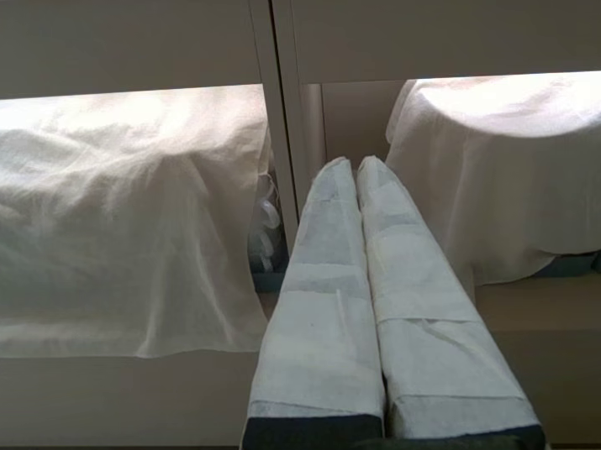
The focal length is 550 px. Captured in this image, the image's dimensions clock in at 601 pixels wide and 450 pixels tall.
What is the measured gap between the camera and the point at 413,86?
2.354ft

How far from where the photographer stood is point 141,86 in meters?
0.492

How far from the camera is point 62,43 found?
464mm

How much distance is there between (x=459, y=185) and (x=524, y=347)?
260 mm

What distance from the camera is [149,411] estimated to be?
947 millimetres

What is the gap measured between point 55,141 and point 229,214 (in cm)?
27.2

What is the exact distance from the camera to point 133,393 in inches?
35.46

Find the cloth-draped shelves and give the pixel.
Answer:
[22,217]

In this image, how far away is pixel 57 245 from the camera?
29.97 inches

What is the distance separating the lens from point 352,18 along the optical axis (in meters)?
0.439

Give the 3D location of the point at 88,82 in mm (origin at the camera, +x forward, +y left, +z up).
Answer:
(491, 190, 127)

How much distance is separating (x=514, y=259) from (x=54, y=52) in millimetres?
613

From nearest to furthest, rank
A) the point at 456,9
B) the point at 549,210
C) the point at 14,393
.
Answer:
the point at 456,9 → the point at 549,210 → the point at 14,393

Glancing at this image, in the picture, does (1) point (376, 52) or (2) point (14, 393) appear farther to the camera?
(2) point (14, 393)

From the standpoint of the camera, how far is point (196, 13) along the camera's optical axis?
0.441m

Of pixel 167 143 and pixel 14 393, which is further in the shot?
pixel 14 393

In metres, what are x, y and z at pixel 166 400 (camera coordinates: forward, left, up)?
(0.919, 0.222, -0.289)

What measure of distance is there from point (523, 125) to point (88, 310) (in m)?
0.632
